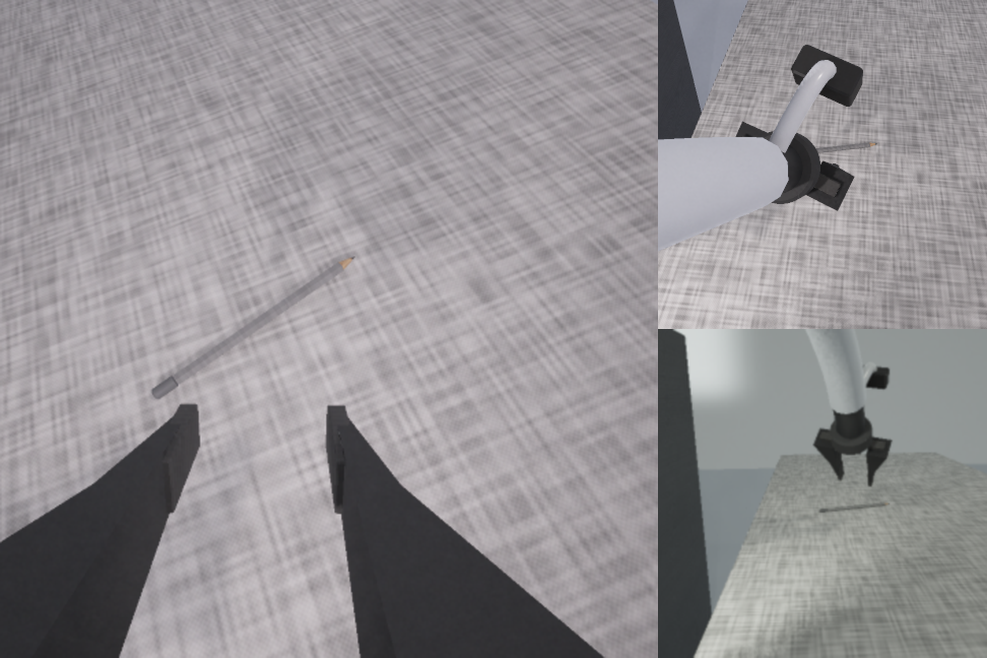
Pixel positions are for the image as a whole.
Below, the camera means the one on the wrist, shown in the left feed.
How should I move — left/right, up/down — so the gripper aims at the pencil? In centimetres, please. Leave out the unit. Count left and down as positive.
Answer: (1.6, -0.4)
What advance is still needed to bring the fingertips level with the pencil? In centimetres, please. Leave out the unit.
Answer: 10.6
